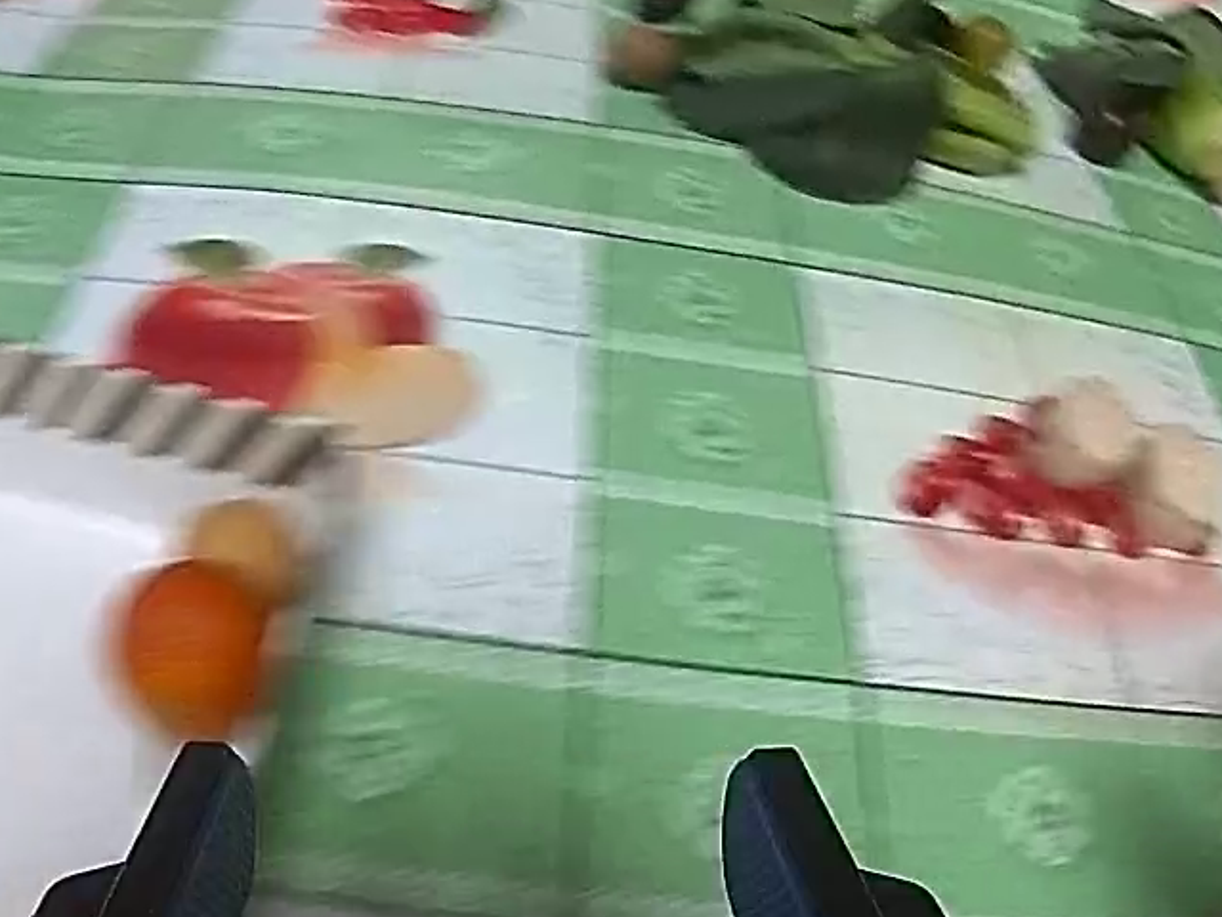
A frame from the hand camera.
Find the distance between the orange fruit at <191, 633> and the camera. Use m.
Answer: 0.190 meters
